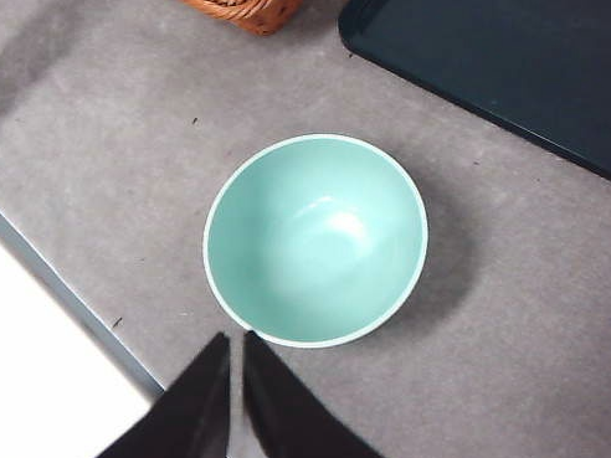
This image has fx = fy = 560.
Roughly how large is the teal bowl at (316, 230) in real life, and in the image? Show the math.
Physical size ≈ 12.5 cm
Edge pixels: (204, 240), (426, 240)
Size in the image = 426 - 204 = 222 px
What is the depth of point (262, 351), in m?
0.109
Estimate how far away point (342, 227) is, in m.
0.350
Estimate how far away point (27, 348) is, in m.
0.396
